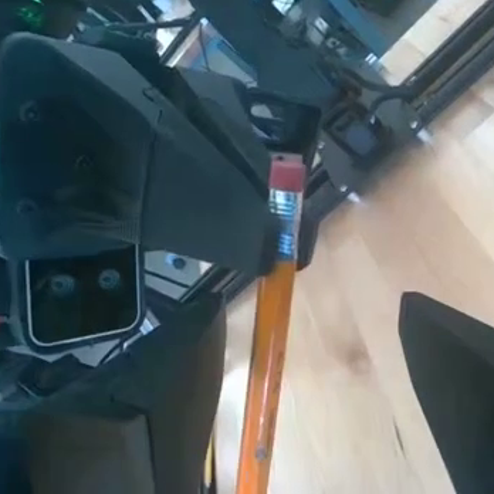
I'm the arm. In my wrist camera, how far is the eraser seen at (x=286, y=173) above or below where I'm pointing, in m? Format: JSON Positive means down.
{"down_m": -0.035}
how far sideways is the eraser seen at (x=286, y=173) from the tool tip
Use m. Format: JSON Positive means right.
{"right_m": -0.009}
